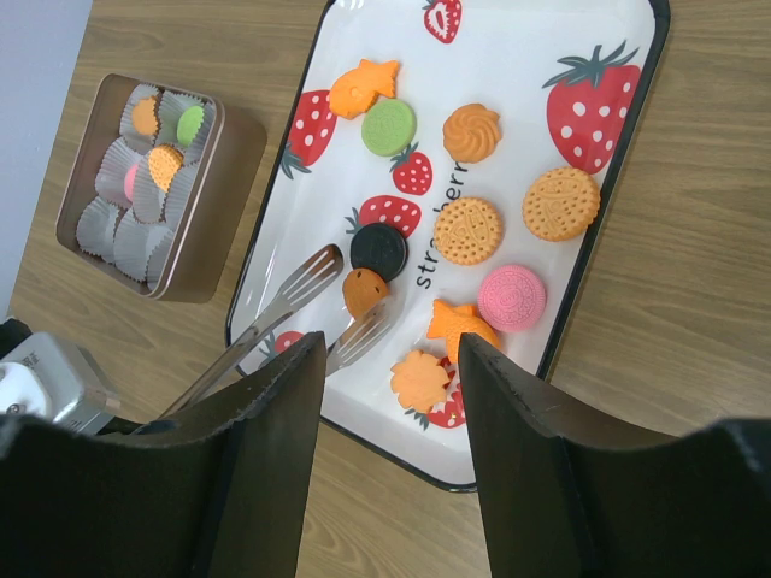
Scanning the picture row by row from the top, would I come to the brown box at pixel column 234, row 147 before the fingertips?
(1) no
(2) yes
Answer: 2
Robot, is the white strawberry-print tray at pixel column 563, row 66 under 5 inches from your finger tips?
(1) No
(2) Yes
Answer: 1
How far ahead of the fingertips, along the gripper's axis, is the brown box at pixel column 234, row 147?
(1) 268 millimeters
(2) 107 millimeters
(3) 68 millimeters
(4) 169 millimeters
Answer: 1
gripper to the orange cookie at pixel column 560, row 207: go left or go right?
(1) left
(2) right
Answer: 2
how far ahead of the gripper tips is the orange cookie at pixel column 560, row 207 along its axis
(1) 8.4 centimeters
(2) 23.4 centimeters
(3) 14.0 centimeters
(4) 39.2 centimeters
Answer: 3
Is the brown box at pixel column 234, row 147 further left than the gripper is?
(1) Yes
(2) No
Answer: 1
